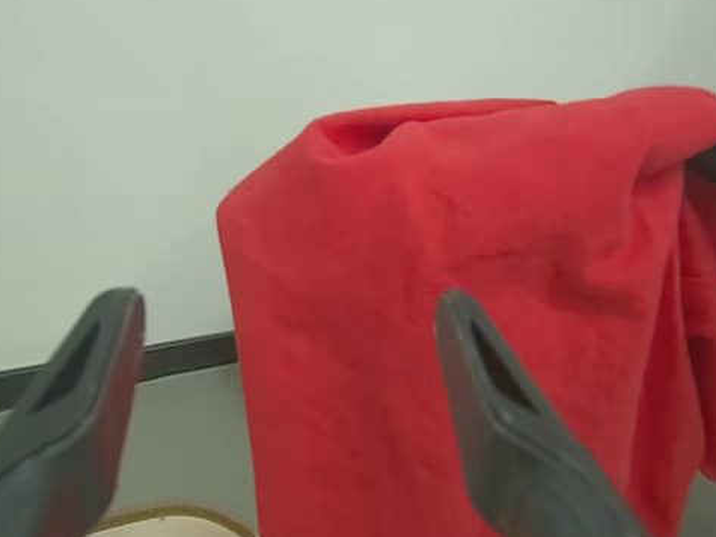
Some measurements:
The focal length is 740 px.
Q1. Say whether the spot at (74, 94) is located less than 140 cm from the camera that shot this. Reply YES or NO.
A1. YES

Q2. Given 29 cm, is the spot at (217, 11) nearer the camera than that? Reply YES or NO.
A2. NO

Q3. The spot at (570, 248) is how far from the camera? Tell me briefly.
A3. Approximately 16.8 cm.

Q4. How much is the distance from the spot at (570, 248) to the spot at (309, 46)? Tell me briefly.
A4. Around 56.4 cm, point to point.

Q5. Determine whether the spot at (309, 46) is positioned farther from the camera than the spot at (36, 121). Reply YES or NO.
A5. YES

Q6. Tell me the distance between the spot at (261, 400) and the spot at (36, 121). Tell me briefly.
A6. 49.1 cm

